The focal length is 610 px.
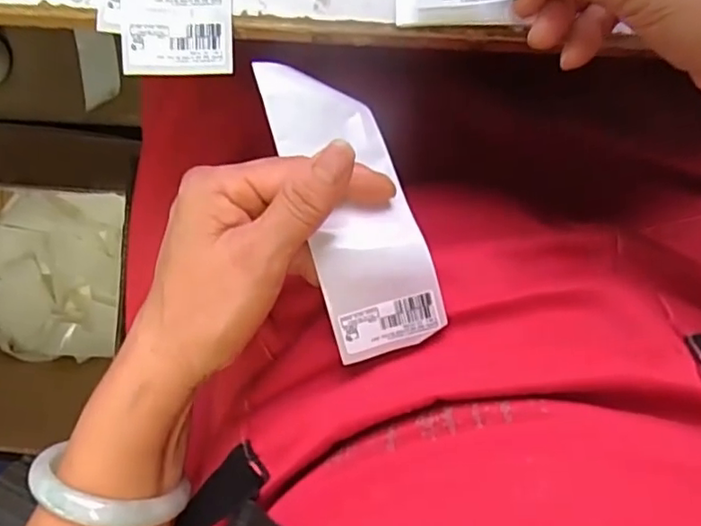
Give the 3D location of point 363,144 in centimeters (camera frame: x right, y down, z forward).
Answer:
(0.6, -5.7, 29.1)

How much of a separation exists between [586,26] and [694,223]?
0.143m

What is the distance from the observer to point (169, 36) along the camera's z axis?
284mm

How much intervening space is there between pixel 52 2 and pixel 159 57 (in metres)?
0.056

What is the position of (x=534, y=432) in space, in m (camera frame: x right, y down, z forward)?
(0.068, 0.062, 0.223)

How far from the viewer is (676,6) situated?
0.209m

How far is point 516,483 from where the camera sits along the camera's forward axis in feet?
0.682

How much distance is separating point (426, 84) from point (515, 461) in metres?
0.282

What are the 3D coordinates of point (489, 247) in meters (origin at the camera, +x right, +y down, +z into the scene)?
(0.075, -0.008, 0.328)

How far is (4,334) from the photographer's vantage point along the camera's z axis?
1.000 meters

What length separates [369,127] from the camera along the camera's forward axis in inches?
11.70

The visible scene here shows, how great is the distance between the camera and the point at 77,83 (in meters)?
0.826

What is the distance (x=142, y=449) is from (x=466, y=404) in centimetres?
13.7

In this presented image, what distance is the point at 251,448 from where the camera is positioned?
28.0cm

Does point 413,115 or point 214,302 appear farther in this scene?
point 413,115

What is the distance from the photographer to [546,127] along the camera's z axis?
0.397m

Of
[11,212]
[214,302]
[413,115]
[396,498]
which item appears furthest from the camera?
[11,212]

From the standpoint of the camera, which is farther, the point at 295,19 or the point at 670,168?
the point at 670,168

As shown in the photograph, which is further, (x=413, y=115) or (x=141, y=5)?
(x=413, y=115)

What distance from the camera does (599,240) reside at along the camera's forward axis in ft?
1.023

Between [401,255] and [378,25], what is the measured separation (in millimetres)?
110

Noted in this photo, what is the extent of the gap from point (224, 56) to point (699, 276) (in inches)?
10.00

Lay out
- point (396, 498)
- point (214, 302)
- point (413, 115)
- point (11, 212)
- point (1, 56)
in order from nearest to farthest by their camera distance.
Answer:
point (396, 498) < point (214, 302) < point (413, 115) < point (1, 56) < point (11, 212)
